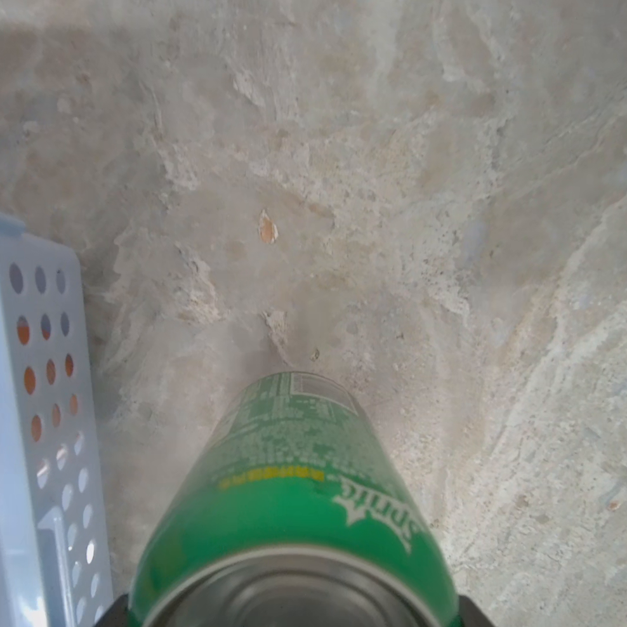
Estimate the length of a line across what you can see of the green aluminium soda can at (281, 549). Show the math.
Actual size ≈ 5.2 cm
Edge pixels: (145, 549), (439, 549)
Size in pixels = 439 − 145 = 294 px
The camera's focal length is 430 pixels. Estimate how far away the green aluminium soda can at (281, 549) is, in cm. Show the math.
Depth = focal length × actual size / size in pixels = 430 × 5.2 / 294 = 7.6 cm
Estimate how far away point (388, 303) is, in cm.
18.7
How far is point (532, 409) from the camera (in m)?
0.195
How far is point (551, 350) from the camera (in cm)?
19.1
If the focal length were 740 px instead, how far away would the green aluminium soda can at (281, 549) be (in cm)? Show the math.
Depth = focal length × actual size / size in pixels = 740 × 5.2 / 294 = 13.1 cm
